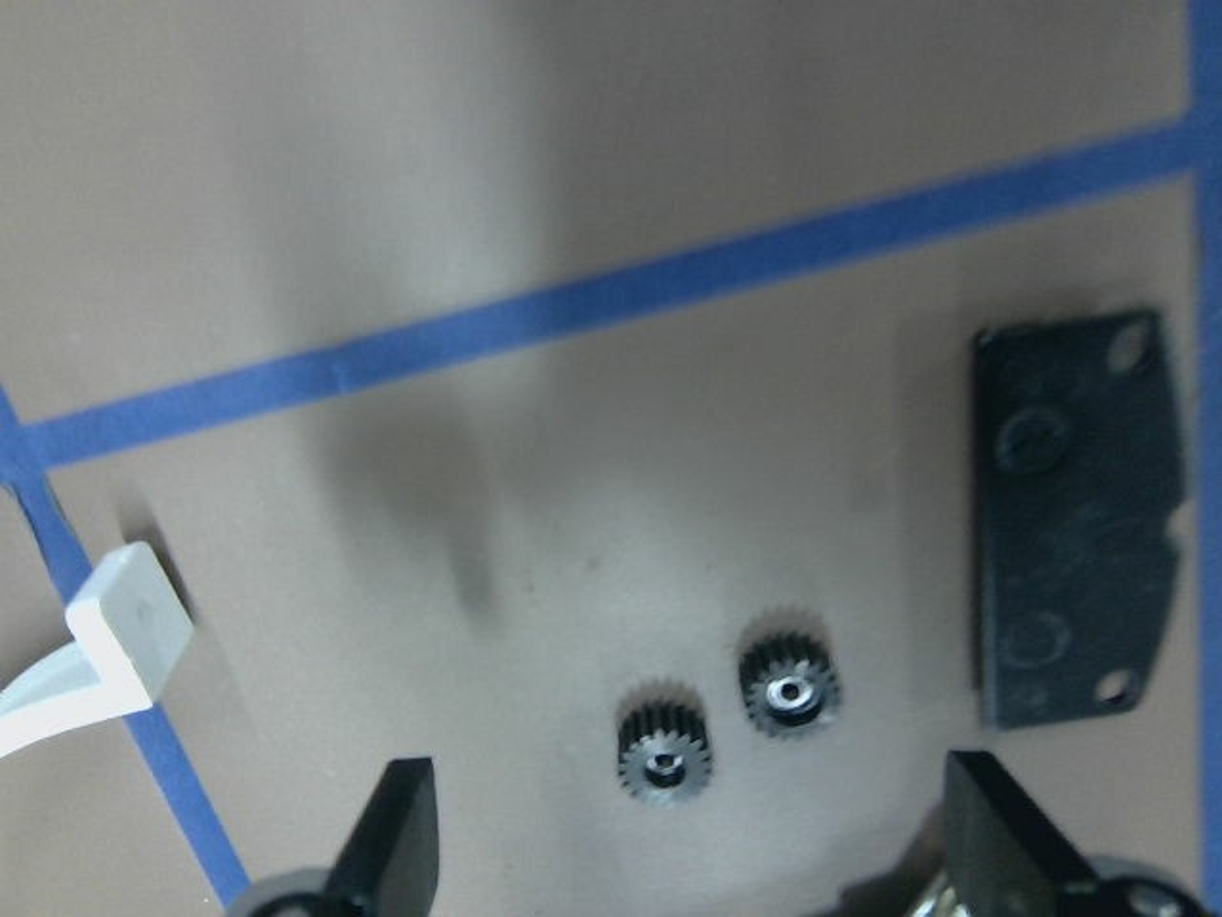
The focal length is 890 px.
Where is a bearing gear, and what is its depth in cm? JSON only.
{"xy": [663, 740], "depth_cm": 20.3}
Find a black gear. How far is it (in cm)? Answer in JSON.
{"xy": [787, 673], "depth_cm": 19.0}
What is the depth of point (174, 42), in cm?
15.6
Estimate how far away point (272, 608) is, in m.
0.194
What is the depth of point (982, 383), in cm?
17.0
